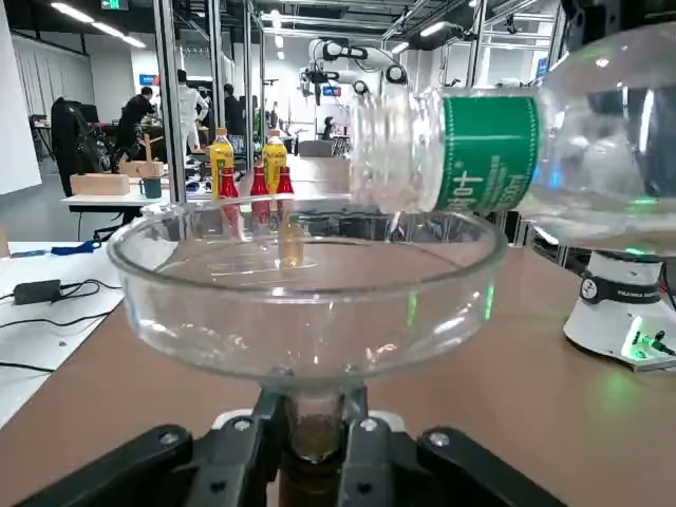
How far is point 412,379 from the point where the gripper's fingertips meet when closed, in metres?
0.56

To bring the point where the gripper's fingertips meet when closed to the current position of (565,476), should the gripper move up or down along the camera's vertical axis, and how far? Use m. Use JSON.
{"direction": "down", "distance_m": 0.218}

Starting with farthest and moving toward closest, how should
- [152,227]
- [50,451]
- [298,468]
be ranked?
[50,451]
[152,227]
[298,468]

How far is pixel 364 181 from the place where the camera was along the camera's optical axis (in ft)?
0.61

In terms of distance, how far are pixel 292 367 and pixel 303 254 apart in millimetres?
107

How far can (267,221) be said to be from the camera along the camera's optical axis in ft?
0.69

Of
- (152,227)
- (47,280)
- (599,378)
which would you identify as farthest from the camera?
(47,280)

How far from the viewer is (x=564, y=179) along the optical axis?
0.17 metres

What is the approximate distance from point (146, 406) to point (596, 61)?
651 millimetres

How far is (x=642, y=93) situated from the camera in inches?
6.20

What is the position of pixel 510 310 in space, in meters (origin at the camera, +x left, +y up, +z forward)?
(-0.397, -0.118, 0.949)

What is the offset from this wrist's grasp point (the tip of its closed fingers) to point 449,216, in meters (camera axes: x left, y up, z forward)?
(-0.056, 0.070, 0.024)

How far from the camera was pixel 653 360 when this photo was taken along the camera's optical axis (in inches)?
28.74

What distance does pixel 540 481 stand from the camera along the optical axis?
19.43 inches

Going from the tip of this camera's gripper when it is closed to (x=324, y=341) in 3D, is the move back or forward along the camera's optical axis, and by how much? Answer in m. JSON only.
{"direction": "back", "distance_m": 0.052}

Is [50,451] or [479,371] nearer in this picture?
[50,451]

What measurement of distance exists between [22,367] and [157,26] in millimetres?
1017

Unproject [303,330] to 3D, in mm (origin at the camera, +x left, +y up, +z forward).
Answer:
(9, -18, 103)

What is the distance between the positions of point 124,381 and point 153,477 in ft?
2.12

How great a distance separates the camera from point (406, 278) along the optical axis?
185 mm

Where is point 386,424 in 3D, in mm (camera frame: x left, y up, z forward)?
(-12, -44, 109)

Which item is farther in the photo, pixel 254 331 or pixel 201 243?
pixel 201 243

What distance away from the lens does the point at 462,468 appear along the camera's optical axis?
9.1 centimetres

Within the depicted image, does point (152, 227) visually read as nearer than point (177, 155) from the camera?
Yes

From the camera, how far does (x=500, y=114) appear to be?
0.571 feet

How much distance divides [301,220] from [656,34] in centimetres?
17.0
